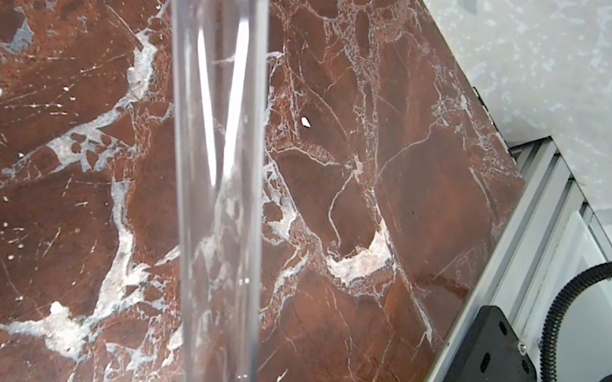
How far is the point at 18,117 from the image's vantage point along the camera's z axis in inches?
7.29

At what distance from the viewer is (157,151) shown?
0.750 ft

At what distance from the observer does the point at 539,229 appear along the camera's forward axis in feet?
1.529

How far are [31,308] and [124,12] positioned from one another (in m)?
0.151

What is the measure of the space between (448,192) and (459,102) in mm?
86

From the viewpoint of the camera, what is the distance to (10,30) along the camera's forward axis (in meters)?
0.189

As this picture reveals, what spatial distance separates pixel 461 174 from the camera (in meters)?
0.405

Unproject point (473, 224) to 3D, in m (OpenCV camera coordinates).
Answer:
(0.132, 0.025, 0.401)

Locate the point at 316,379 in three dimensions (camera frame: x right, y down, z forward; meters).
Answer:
(0.004, 0.101, 0.269)

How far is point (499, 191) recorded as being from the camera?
438mm

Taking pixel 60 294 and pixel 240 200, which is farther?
pixel 60 294

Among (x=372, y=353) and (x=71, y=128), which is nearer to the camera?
(x=71, y=128)

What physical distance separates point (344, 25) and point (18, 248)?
0.269m

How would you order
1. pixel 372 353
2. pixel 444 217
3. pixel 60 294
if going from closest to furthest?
pixel 60 294 < pixel 372 353 < pixel 444 217

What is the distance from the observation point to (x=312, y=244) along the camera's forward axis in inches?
11.26

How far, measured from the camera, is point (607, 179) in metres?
0.517

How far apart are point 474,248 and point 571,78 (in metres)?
0.202
